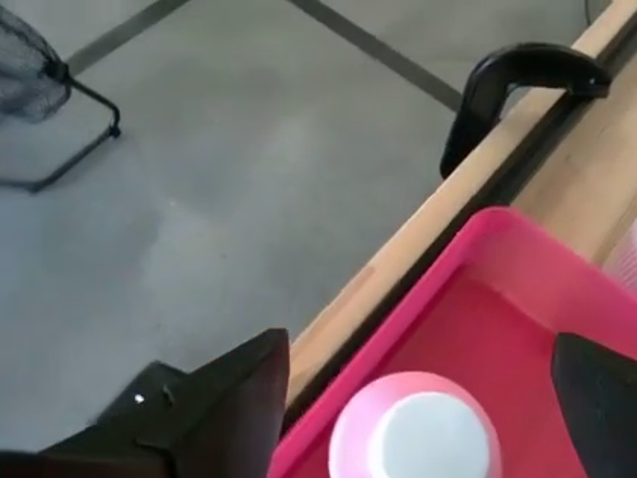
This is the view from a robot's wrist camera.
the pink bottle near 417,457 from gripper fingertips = 0.021m
